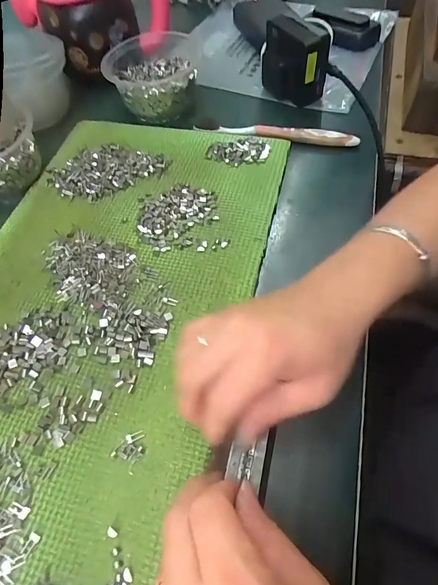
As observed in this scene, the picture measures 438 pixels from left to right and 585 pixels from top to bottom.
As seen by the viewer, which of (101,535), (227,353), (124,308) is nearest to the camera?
(227,353)

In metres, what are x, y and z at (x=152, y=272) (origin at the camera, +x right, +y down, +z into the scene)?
(-0.058, -0.018, 0.313)

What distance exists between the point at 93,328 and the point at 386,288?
0.709 ft

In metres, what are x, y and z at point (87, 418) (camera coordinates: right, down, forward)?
(-0.093, 0.089, 0.251)

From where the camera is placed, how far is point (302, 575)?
0.158m

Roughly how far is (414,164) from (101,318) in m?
0.367

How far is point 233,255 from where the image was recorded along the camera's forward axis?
0.315 m

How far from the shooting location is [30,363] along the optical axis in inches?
10.80

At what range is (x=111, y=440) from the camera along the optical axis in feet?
0.800

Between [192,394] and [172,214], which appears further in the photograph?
[172,214]

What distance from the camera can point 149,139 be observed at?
414mm

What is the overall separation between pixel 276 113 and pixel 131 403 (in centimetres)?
39.5

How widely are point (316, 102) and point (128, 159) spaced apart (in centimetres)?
23.6

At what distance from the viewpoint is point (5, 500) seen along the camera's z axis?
0.228 m

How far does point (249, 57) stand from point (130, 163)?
0.258m

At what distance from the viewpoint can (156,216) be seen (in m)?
0.342

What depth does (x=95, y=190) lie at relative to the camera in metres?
0.366

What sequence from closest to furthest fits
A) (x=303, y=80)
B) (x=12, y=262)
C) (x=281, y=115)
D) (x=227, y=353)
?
(x=227, y=353) → (x=12, y=262) → (x=303, y=80) → (x=281, y=115)

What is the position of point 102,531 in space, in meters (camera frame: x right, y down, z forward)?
(-0.071, 0.145, 0.217)

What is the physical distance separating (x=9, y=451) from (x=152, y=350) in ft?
0.384

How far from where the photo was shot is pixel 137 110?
42.5 centimetres

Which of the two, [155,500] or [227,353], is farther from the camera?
[155,500]

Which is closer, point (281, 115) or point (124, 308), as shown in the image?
point (124, 308)
